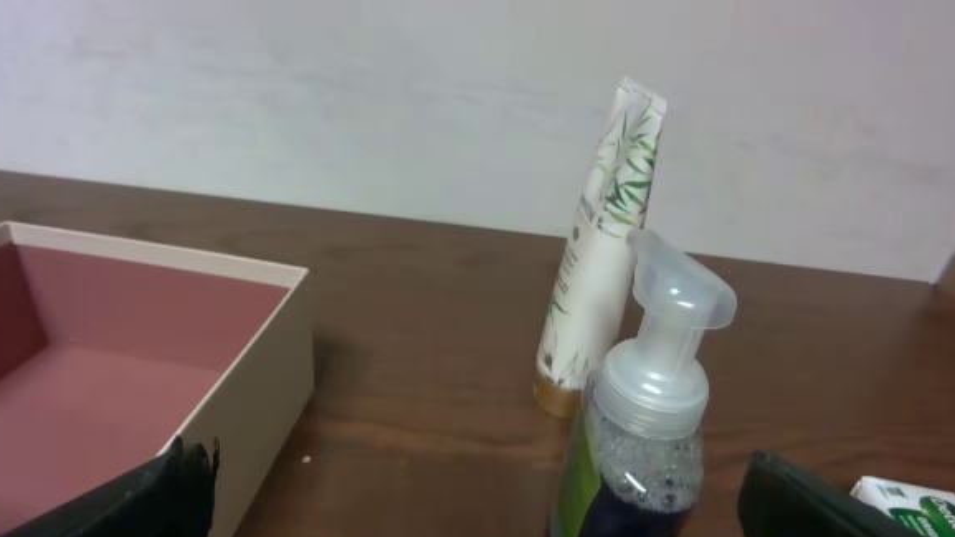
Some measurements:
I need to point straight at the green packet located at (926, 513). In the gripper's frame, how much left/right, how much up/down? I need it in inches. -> right 9.4; down 6.0
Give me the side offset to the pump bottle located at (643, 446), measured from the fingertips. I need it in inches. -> right 2.4
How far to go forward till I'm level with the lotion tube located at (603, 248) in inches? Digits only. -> 8.1
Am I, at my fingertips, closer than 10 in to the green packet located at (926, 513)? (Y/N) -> N
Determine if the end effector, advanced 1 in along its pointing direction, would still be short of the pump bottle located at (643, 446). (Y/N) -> Y
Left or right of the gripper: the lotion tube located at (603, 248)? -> right
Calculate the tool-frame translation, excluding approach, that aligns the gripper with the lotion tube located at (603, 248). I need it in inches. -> right 2.7; down 1.1
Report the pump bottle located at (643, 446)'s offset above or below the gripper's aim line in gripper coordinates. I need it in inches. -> down 2.3
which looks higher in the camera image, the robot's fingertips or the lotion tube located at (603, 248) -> the lotion tube located at (603, 248)
